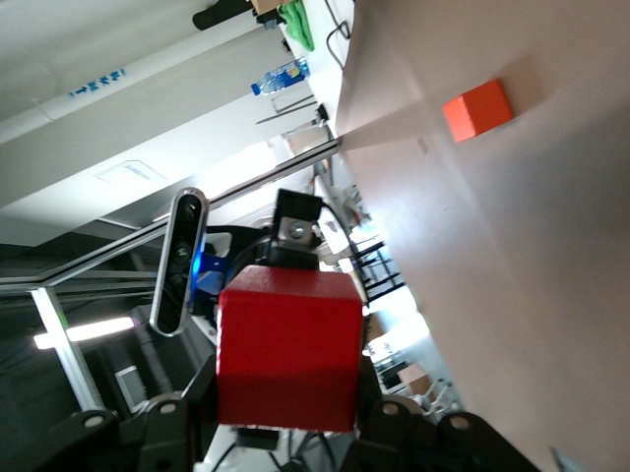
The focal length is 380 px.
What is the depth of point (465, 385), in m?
1.174
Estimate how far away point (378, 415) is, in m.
0.111
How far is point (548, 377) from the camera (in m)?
0.615
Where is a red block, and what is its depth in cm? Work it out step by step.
Position in the image: (289, 322)
Edges: (218, 343), (360, 353)
Apparent size = √((360 - 218)² + (353 - 343)²) = 142 px
True size ≈ 5.0 cm
Distance = focal length × true size / apparent size = 380 × 5.0 / 142 = 13.4 cm
